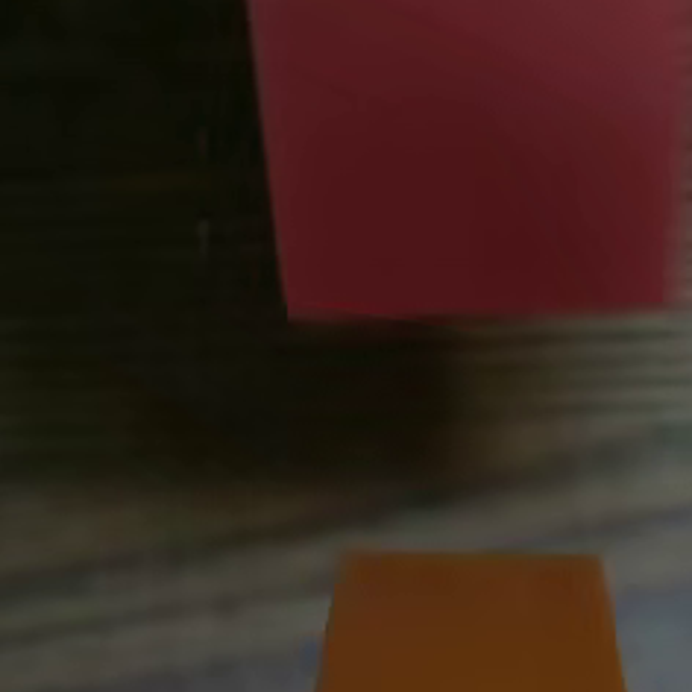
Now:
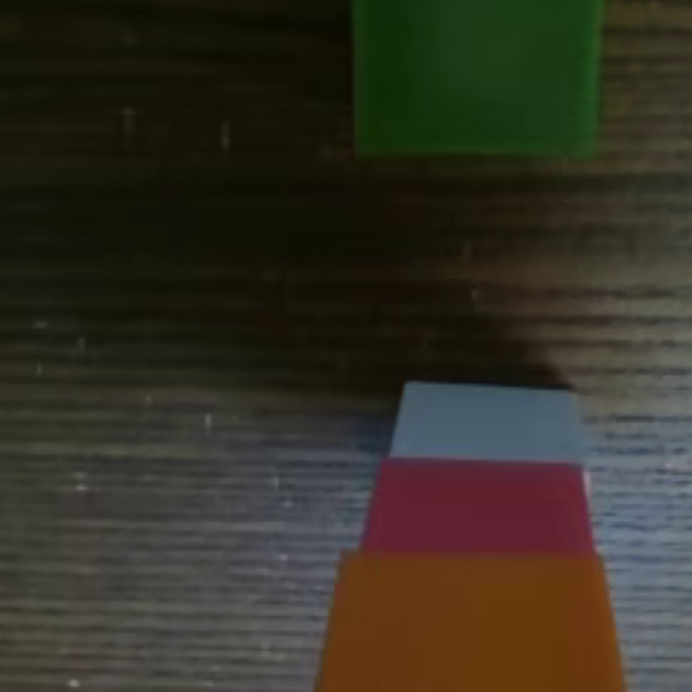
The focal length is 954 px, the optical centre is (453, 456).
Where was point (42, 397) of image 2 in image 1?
out of view
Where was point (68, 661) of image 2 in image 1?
out of view
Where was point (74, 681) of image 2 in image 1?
out of view
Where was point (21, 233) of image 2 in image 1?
out of view
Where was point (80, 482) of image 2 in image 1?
out of view
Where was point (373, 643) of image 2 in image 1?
on the gripper
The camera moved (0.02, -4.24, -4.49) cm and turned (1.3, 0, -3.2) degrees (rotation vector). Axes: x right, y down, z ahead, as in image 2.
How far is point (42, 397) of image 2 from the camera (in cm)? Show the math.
Match in image 1: out of view, so can't triangulate
Depth by eye ~ 14.6 cm
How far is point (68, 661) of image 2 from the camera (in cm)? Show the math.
Match in image 1: out of view, so can't triangulate
Depth by eye ~ 16.9 cm
